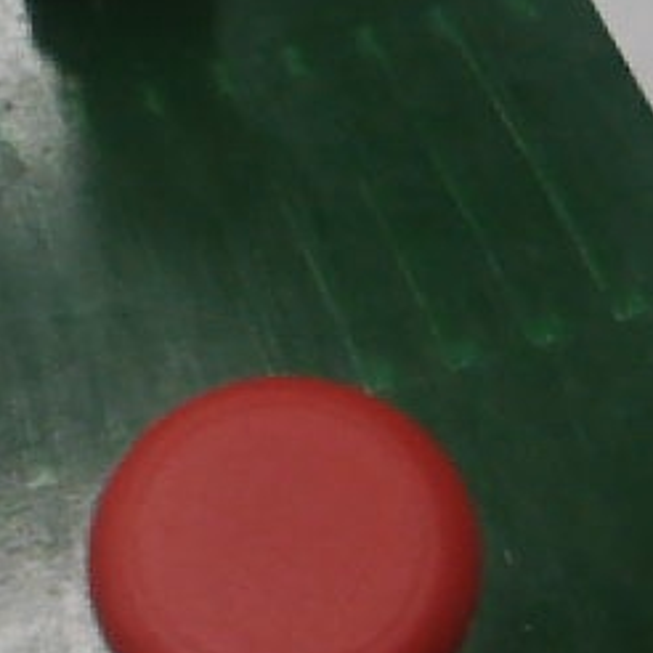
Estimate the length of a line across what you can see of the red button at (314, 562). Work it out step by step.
True size ≈ 3.9 cm
Opposite edges: (91, 562), (479, 562)
Apparent size = 479 - 91 = 388 px
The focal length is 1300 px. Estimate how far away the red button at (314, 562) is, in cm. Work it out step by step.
Distance = focal length · true size / apparent size = 1300 · 3.9 / 388 = 13.1 cm
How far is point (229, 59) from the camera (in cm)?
25.5
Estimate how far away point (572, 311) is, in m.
0.22
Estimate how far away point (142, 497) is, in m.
0.13
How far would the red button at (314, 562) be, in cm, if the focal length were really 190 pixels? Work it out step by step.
Distance = focal length · true size / apparent size = 190 · 3.9 / 388 = 1.9 cm
